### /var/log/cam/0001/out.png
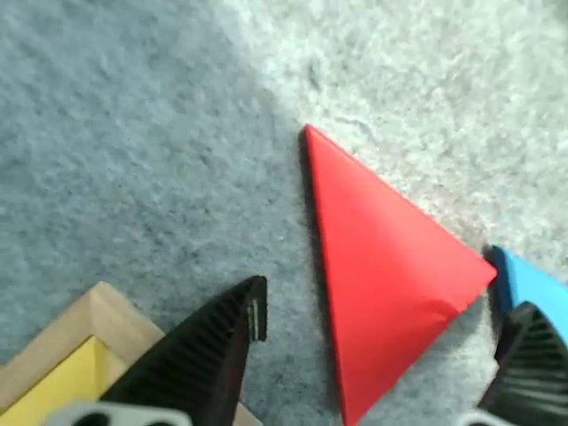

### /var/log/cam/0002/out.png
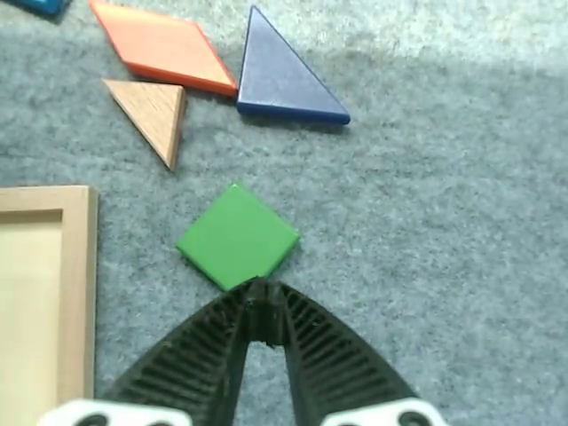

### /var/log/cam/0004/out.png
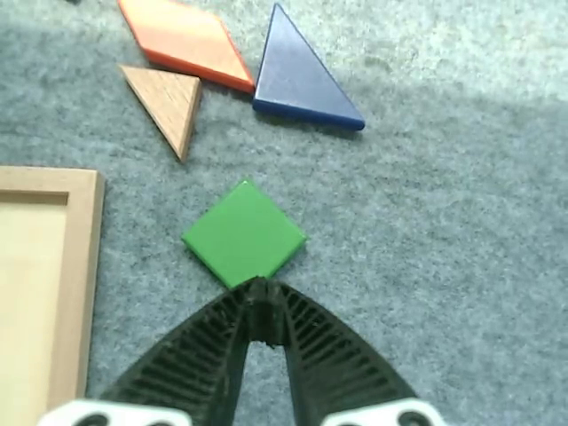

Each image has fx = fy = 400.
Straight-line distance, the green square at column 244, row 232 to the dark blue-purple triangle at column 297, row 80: 3 inches.
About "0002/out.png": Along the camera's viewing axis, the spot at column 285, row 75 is 7 inches out.
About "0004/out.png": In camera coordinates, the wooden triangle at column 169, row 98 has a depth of 6 inches.
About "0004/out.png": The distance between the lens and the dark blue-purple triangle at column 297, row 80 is 7 inches.
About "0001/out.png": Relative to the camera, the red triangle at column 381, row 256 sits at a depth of 4 inches.
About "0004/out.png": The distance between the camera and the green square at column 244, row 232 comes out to 6 inches.
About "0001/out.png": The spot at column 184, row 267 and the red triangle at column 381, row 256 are 2 inches apart.
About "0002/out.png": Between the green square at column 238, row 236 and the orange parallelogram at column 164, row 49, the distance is 3 inches.
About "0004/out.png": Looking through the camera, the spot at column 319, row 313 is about 4 inches away.
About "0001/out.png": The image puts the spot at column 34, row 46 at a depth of 4 inches.
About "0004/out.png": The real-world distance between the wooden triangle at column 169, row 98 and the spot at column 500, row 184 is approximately 6 inches.
